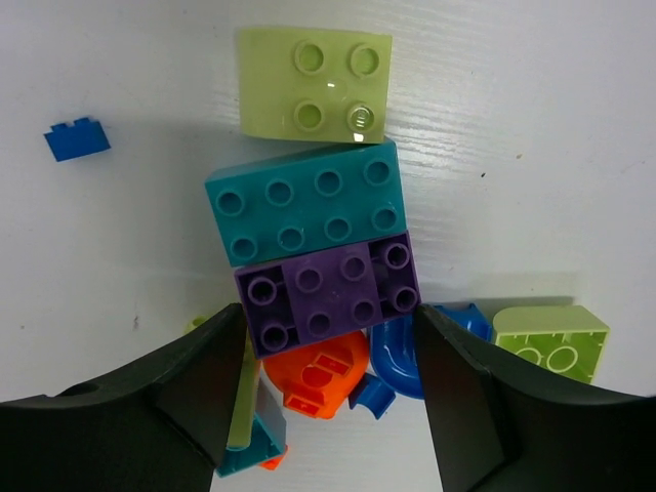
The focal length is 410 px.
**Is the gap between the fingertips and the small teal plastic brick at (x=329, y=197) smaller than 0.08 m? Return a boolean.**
True

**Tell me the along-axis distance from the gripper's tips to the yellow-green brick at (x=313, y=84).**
The approach depth from the fingertips to the yellow-green brick at (x=313, y=84) is about 0.034 m.

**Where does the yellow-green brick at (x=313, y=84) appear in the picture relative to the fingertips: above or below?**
In the picture, the yellow-green brick at (x=313, y=84) is above the fingertips.

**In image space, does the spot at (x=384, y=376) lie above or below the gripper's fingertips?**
In the picture, the spot at (x=384, y=376) is below the gripper's fingertips.

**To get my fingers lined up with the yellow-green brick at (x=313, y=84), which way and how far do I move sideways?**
Laterally, the yellow-green brick at (x=313, y=84) lies away from the gripper tips by 0.004 m left.

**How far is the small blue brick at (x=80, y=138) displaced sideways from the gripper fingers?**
The lateral offset of the small blue brick at (x=80, y=138) from the gripper fingertips is 0.081 m left.

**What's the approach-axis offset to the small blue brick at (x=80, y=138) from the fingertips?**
Only counting the approach direction, the small blue brick at (x=80, y=138) is forward of the fingertip plane by 0.034 m.

